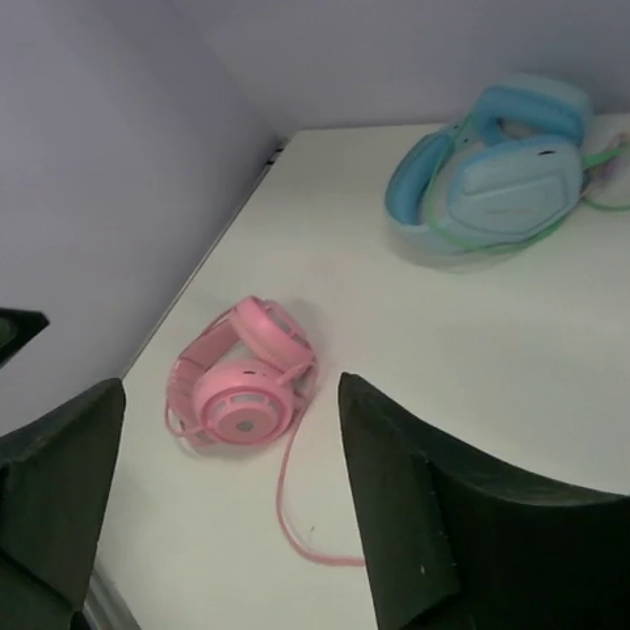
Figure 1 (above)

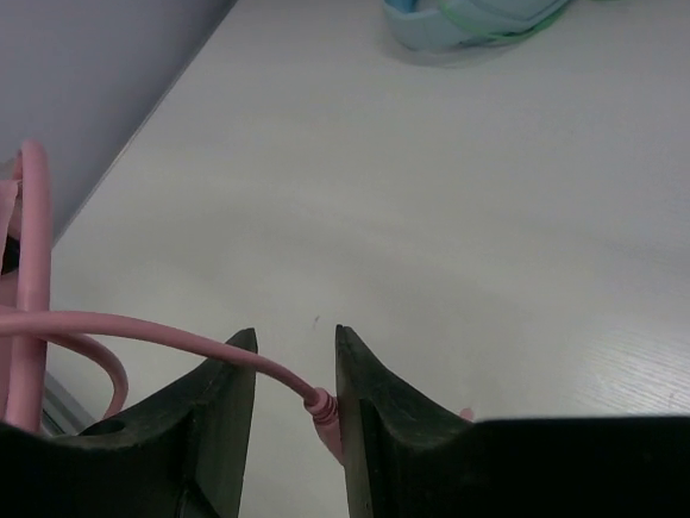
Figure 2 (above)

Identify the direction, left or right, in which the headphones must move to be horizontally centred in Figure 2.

left

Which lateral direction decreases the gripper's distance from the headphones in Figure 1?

right

